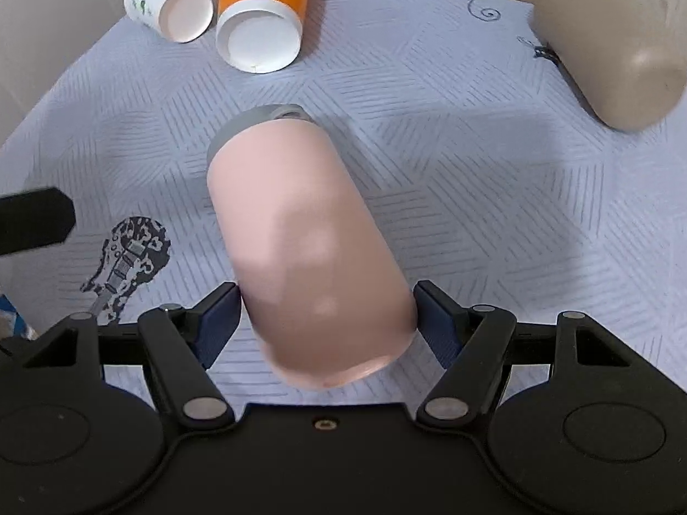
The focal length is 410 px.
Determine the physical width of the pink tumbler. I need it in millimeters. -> 49 mm
